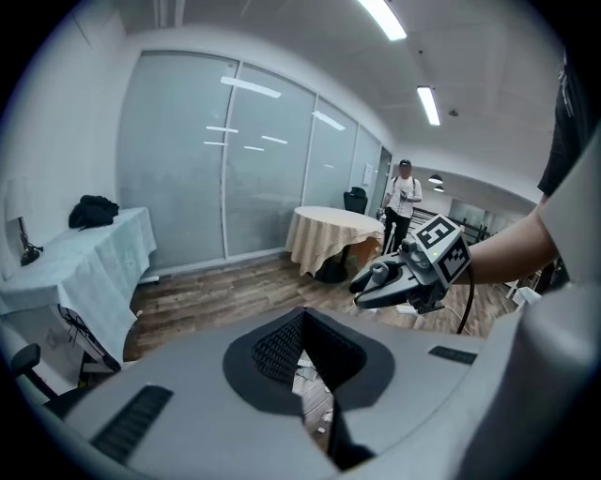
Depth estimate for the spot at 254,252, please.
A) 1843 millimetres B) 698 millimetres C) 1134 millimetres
A
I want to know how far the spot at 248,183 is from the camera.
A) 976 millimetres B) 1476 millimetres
B
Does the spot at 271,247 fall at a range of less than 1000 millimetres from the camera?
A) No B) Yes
A
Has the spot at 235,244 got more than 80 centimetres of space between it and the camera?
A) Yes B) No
A
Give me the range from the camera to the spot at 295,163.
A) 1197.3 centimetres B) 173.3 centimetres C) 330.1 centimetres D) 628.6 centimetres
B
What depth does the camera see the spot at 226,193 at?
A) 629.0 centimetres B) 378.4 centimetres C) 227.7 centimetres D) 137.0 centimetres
D
